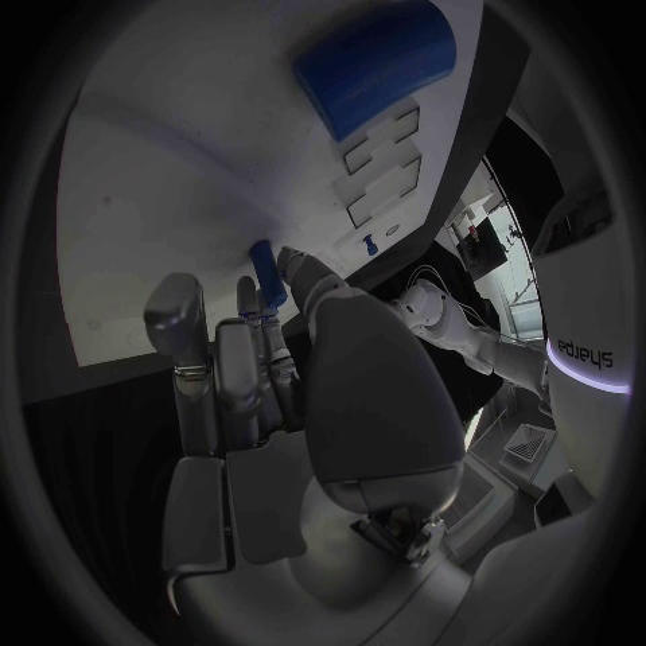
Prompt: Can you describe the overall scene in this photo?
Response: A wrist camera looks past a grey robotic hand toward a pale tabletop where the fingers are at a small blue object. A larger blue item and some light-coloured pieces with outlined edges rest on the table. White robot parts and a cluttered room are visible to the right.

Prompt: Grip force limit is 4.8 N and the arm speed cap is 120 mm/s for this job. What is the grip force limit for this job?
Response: The grip force limit is 4.8 N.

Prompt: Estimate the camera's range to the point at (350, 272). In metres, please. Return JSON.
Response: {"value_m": 0.349}

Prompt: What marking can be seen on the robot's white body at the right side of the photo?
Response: Dark lettering that seems to read "sharpa" appears upside down above a glowing light strip.

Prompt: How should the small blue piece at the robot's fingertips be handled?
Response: Hold it with a gentle, steady pinch between the fingertips so that it doesn't slip or twist.

